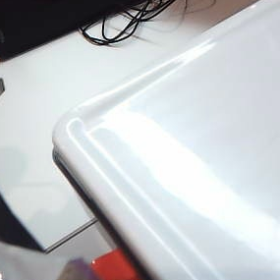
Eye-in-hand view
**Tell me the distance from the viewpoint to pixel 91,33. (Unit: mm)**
I'd estimate 635 mm.

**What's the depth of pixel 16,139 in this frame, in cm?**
48.5 cm.

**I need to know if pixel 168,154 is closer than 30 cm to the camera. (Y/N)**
Y

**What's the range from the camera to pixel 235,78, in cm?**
About 18.5 cm.

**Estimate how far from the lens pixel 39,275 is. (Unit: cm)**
Approximately 12.6 cm.

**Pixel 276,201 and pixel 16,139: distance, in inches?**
I get 15.6 in.

